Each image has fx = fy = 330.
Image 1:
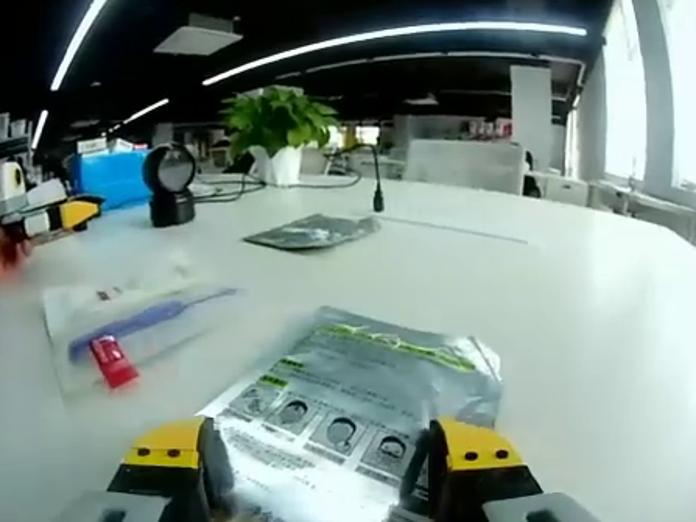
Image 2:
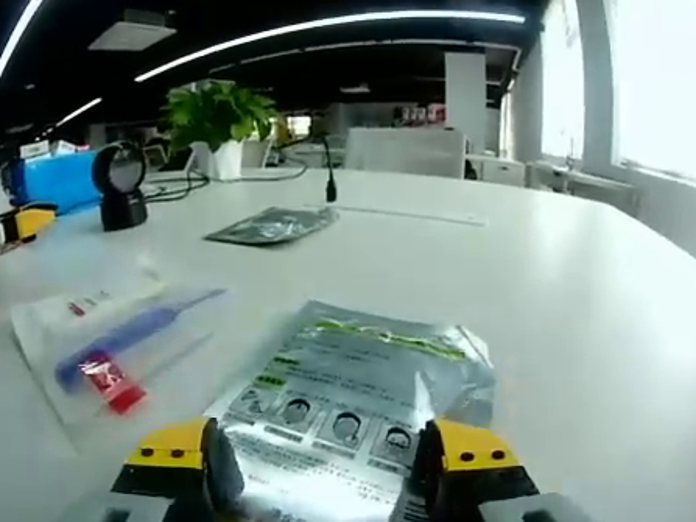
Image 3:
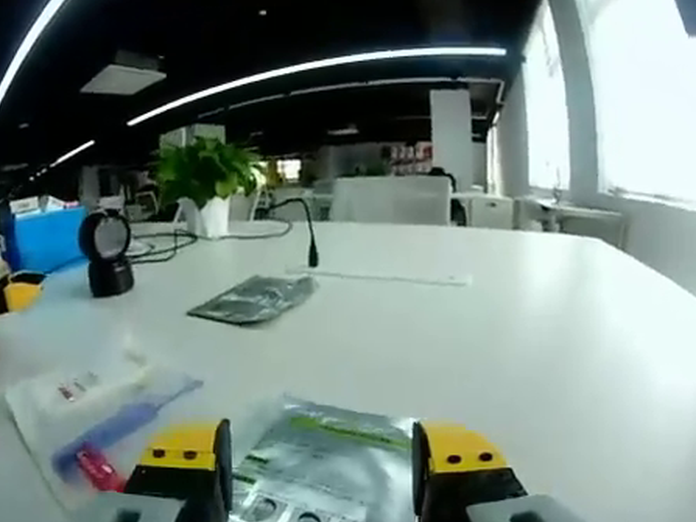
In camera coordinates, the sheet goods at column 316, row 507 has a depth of 12 centimetres.
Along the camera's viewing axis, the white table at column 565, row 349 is 26 centimetres out.
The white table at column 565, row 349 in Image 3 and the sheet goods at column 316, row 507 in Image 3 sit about 26 centimetres from each other.
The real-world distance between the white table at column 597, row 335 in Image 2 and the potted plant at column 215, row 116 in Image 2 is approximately 96 centimetres.
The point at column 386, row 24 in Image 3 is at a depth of 293 centimetres.
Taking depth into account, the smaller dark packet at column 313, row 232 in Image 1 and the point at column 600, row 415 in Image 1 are 35 centimetres apart.
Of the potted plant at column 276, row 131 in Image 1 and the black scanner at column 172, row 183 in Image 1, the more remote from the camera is the potted plant.
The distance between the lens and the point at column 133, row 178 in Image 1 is 71 centimetres.
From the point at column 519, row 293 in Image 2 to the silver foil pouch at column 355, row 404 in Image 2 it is 18 centimetres.
